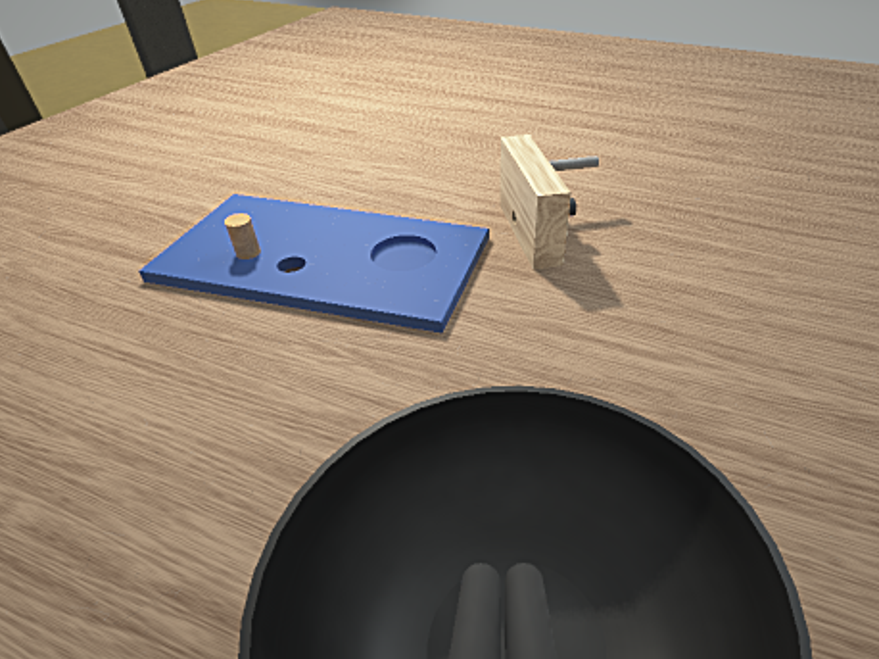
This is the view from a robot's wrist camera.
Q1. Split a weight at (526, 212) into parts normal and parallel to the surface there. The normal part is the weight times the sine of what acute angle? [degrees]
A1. approximately 1 degree

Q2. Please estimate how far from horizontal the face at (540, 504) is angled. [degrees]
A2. approximately 37 degrees

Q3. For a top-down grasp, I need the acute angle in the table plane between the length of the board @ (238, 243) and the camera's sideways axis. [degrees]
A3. approximately 18 degrees

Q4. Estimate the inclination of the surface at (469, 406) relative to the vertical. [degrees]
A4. approximately 9 degrees

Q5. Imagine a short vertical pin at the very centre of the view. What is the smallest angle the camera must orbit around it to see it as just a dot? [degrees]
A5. approximately 50 degrees

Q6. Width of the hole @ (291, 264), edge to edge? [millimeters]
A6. approximately 19 mm

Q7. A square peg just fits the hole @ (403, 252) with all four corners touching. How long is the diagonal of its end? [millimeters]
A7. approximately 45 mm

